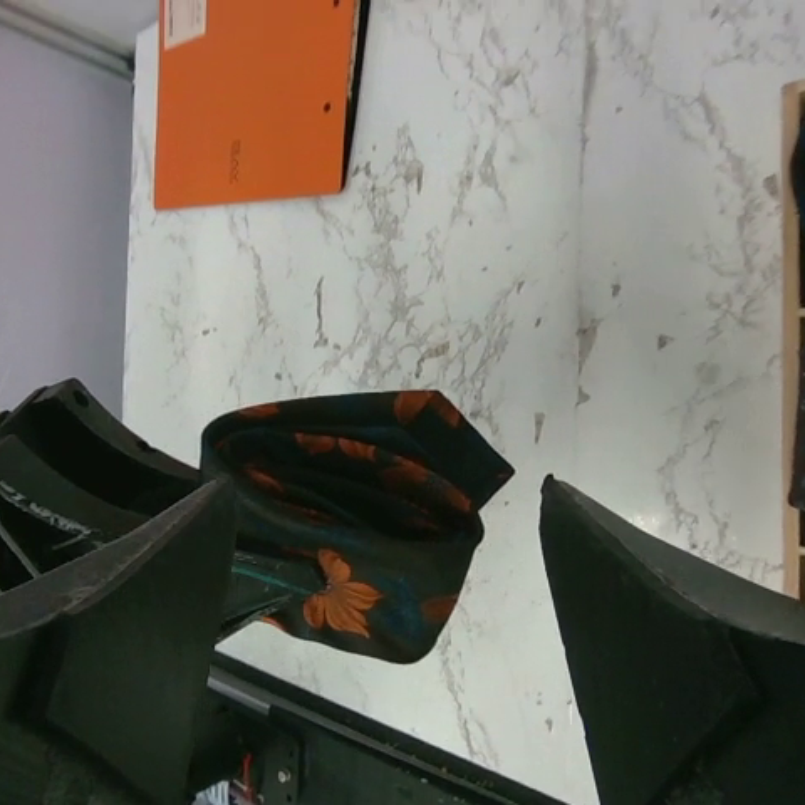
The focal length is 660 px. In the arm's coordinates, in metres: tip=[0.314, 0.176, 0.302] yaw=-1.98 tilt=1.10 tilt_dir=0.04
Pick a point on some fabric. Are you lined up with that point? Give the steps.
Fabric: pixel (366, 487)
Where the gripper would land if lowered vertically: (720, 465)
Offset right in the image ≈ -0.066 m
Offset up in the image ≈ -0.004 m
Image right, in the arm's axes = (cos(yaw), sin(yaw)) = (cos(-1.98), sin(-1.98)) = (-0.398, -0.917)
Image up, in the arm's axes = (-sin(yaw), cos(yaw)) = (0.917, -0.398)
Move = offset right * image right + offset up * image up = -0.066 * (-0.398, -0.917) + (-0.004) * (0.917, -0.398) = (0.023, 0.062) m
Goal = tip + move = (0.314, 0.176) + (0.023, 0.062) = (0.337, 0.238) m
Length of the move = sqrt(0.023^2 + 0.062^2) = 0.066 m
Lined up (within 0.02 m)? 0.066 >= 0.02, so no
